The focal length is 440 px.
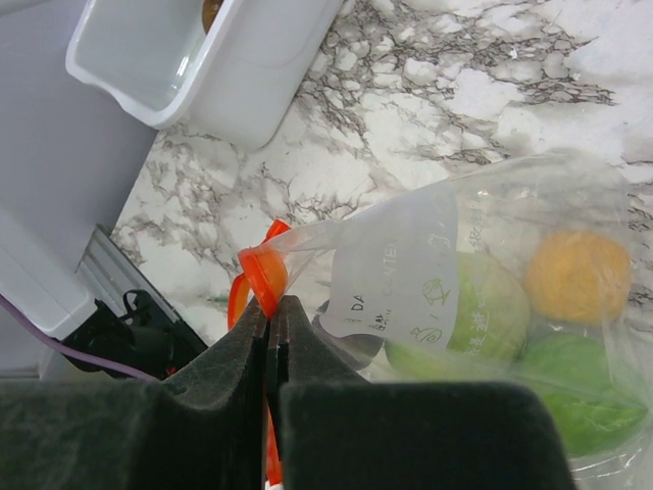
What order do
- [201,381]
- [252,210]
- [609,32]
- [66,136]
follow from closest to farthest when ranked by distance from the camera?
[201,381] → [609,32] → [252,210] → [66,136]

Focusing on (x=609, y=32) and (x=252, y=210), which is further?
(x=252, y=210)

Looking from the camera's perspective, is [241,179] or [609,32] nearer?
[609,32]

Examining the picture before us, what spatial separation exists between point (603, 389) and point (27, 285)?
0.453 meters

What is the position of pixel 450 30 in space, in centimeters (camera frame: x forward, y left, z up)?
(41.8, -11.4, 19.9)

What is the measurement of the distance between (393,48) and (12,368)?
77.0 cm

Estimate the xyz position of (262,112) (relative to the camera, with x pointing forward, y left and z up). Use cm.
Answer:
(48.0, 7.0, 14.4)

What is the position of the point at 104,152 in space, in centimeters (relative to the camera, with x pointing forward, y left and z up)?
(66.7, 34.7, 14.4)

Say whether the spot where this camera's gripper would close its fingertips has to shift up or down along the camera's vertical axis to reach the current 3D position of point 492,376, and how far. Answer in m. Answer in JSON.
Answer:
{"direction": "down", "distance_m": 0.059}

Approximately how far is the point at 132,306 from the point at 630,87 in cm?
58.5

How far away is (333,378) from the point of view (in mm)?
79

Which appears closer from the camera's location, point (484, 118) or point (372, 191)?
point (484, 118)

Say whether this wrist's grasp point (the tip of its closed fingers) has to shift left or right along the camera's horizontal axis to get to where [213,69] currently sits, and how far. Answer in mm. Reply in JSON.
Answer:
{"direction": "left", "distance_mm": 87}

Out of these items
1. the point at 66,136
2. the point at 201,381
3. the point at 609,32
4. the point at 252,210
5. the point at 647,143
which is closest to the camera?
the point at 201,381

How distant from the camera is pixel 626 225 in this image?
0.310 meters

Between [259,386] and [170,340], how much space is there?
496 mm

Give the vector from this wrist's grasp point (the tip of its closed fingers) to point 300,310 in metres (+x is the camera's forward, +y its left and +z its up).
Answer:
(-0.023, -0.010, 0.001)

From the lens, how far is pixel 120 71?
0.595 m

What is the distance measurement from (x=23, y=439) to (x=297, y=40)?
495mm

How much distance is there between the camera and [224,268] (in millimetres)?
521

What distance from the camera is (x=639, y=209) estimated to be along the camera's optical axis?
309mm

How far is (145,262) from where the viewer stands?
0.614 metres

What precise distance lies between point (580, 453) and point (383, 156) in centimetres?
28.0

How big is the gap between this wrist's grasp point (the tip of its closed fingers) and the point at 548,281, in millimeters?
216

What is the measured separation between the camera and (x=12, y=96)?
1.804ft

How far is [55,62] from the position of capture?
56.8 centimetres

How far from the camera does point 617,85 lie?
13.08 inches
